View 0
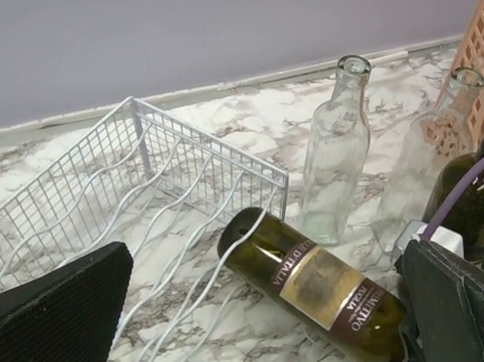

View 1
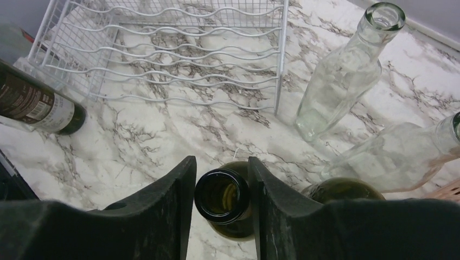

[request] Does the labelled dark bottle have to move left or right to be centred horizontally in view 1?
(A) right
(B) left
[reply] A
